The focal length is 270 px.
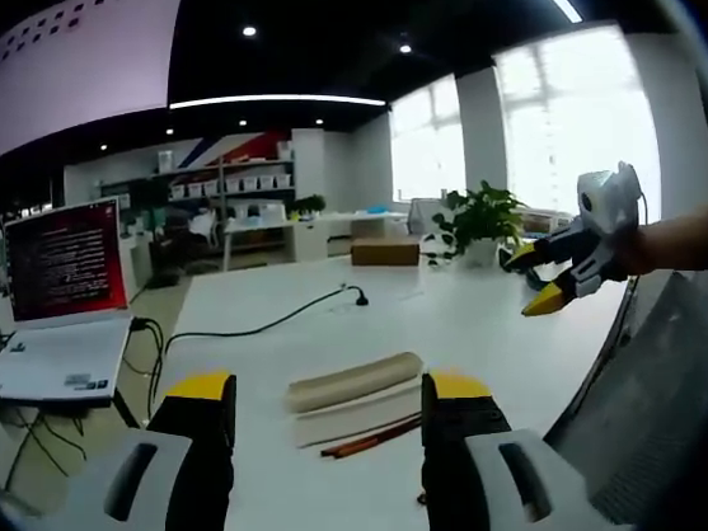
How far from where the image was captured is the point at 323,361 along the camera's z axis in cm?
50.7

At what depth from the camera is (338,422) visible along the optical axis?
348 millimetres

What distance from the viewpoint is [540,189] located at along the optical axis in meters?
2.041

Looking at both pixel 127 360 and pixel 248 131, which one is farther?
pixel 248 131

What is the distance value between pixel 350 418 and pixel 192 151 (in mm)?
6420

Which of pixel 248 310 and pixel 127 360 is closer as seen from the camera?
pixel 248 310

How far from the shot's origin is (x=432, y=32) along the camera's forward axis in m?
2.068

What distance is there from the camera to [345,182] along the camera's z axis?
5945 mm

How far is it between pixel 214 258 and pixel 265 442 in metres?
4.797

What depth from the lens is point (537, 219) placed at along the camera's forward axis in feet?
6.417

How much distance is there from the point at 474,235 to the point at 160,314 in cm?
323.0

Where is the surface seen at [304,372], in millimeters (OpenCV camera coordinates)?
(-91, 202, 469)

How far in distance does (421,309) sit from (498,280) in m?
0.409

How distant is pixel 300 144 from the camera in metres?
5.422

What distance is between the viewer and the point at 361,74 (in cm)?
336.0

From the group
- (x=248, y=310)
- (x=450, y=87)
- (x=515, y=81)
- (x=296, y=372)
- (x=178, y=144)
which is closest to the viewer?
(x=296, y=372)

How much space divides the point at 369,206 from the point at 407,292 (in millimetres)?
4830

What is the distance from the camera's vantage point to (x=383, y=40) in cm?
237.0

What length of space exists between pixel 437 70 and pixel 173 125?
5.481 metres

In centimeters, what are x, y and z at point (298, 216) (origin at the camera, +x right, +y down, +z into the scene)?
(-74.5, -65.1, 348.2)

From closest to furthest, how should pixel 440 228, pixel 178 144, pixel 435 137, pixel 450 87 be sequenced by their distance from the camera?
1. pixel 440 228
2. pixel 450 87
3. pixel 435 137
4. pixel 178 144

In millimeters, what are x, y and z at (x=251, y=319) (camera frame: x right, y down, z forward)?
(-277, 149, 680)

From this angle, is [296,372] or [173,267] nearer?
[296,372]
